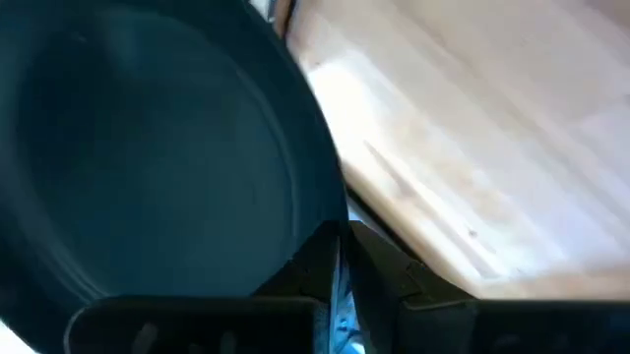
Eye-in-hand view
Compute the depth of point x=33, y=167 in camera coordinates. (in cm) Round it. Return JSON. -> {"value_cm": 15}
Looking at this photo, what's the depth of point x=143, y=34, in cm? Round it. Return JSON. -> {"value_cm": 13}
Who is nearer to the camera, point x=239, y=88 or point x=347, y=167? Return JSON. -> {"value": "point x=239, y=88"}
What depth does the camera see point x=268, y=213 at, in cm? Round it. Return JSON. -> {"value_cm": 14}
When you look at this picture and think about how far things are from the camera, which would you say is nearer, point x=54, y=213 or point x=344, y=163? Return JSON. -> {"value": "point x=54, y=213"}
